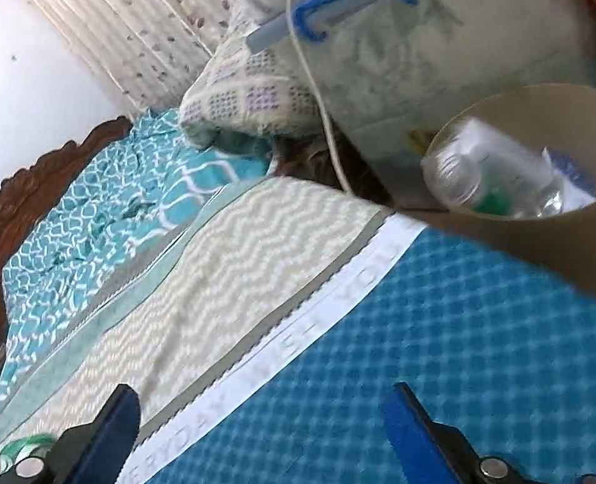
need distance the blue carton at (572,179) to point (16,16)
around 117.9 inches
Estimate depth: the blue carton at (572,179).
around 11.6 inches
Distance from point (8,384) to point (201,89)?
around 31.3 inches
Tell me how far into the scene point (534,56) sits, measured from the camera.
around 12.4 inches
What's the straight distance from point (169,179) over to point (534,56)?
around 31.9 inches
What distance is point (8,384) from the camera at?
around 26.5 inches
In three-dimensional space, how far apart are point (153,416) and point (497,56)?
around 19.1 inches
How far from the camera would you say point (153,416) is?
around 11.1 inches
